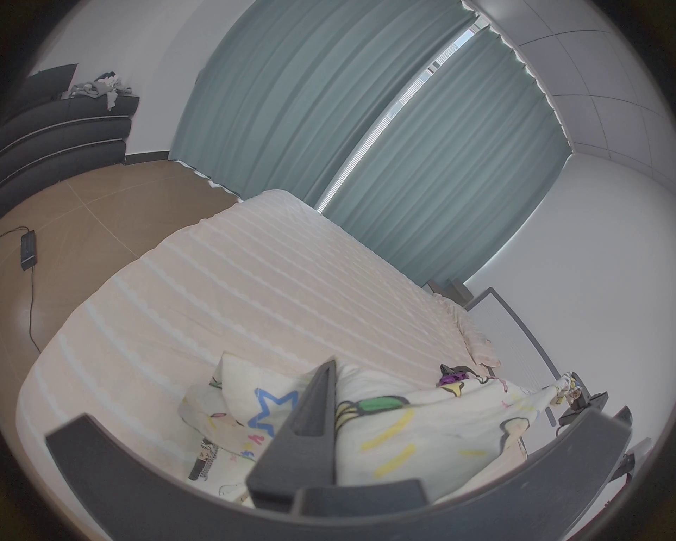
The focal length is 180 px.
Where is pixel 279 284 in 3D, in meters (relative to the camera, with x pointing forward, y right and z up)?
(0.480, -0.156, -0.038)

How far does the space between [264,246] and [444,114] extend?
162.3 cm

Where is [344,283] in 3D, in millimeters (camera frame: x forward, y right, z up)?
(699, 28, -52)

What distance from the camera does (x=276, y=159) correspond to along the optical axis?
51.83 inches

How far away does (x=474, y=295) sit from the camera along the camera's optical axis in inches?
63.36

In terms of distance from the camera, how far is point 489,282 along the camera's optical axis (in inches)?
59.62

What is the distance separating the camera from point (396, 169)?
1300 mm

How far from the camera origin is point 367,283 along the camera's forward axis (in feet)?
2.728

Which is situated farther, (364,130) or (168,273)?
(364,130)

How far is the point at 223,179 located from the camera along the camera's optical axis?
4.667 ft

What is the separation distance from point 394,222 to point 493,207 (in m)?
1.046

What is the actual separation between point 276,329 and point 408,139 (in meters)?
1.540

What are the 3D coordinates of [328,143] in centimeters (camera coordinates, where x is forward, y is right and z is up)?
(122.9, -6.6, 97.3)

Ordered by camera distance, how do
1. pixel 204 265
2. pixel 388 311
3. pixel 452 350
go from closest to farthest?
pixel 204 265 → pixel 388 311 → pixel 452 350

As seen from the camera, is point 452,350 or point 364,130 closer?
point 452,350

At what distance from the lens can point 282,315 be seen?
0.408 meters

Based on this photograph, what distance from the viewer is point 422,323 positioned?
89.3 cm

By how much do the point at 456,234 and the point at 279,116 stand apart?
186.7 centimetres

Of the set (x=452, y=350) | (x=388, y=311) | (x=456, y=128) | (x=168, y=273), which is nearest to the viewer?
(x=168, y=273)

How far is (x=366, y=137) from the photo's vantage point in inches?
44.93

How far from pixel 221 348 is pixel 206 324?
0.052 metres

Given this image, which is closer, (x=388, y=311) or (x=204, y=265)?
(x=204, y=265)

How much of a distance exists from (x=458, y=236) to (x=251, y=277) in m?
1.845
